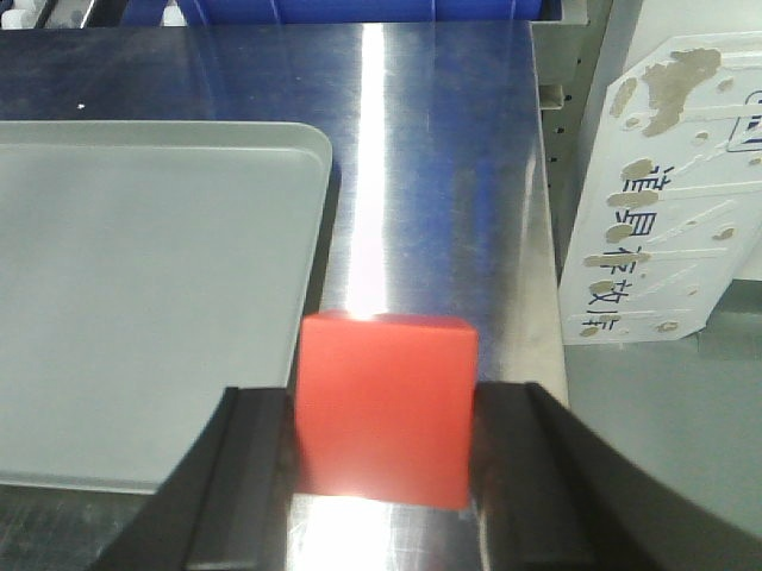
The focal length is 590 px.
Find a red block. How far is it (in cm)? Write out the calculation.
Pixel: (383, 411)
Opposite edges: (378, 500), (390, 316)
Apparent size = √((390 - 378)² + (500 - 316)²) = 184 px
Real size ≈ 3.3 cm
Depth = focal length × real size / apparent size = 590 × 3.3 / 184 = 10.6 cm
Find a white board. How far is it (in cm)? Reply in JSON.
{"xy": [667, 192], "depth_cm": 84.7}
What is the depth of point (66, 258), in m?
0.36
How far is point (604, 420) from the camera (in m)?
1.05
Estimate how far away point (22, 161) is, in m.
0.42
